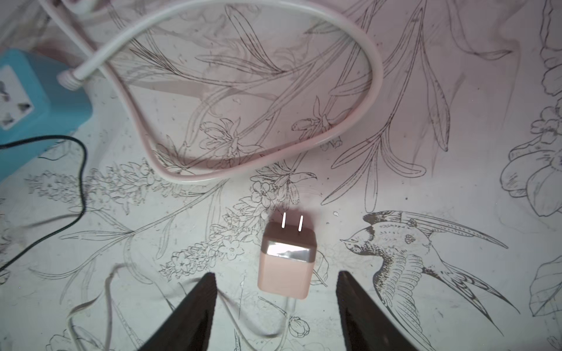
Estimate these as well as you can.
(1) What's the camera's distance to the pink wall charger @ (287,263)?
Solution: Depth: 14.4 cm.
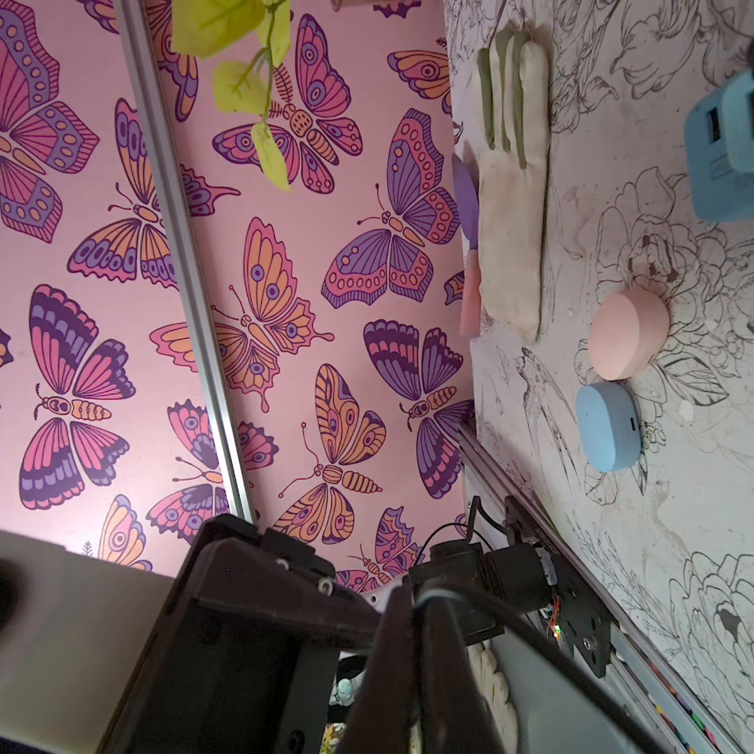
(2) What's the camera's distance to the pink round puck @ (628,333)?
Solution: Depth: 25.5 cm.
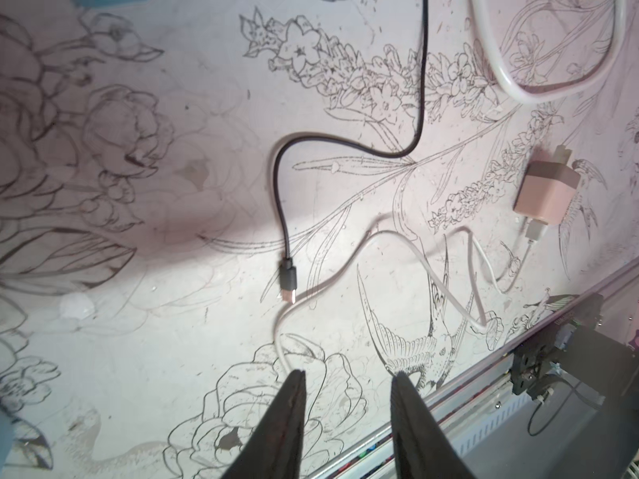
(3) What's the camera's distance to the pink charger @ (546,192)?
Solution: Depth: 22.3 cm.
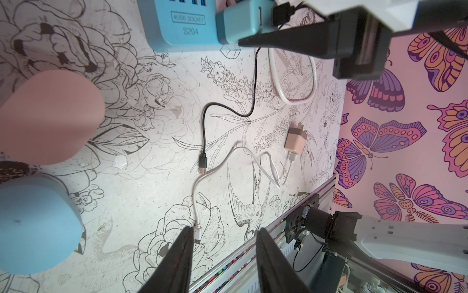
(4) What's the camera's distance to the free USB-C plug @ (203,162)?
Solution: Depth: 20.5 cm.
